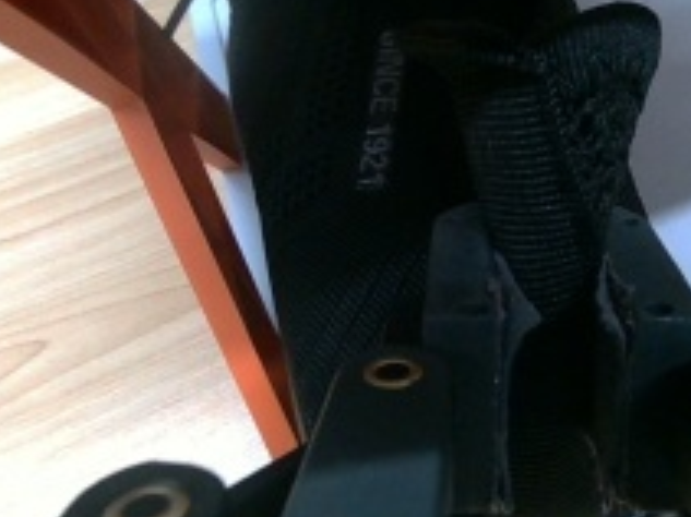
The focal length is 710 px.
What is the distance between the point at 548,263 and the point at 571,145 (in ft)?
0.050

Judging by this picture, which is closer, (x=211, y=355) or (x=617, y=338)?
(x=617, y=338)

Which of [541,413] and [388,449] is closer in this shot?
[388,449]

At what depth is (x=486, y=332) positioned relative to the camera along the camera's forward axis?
0.078 meters

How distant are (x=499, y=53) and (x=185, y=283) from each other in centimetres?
20.9

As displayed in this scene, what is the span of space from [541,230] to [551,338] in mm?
14

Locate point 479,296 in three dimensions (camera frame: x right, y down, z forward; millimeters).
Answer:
(16, 4, 82)

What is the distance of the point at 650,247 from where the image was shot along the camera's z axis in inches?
3.48

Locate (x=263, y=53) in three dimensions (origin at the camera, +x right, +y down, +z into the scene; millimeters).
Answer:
(-19, -48, 170)

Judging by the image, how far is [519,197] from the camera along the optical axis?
86 millimetres

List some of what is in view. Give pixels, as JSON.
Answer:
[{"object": "black mesh shoe", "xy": [378, 76]}]

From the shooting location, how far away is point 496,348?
3.07 inches

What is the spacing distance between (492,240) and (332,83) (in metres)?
0.078

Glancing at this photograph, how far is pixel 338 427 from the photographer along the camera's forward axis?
0.219 feet

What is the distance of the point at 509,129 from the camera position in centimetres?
8.4

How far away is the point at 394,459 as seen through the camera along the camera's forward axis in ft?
0.204

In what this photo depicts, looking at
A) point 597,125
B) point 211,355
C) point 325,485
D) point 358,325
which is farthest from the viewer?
point 211,355

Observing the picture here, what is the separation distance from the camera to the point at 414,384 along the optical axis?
0.072 m
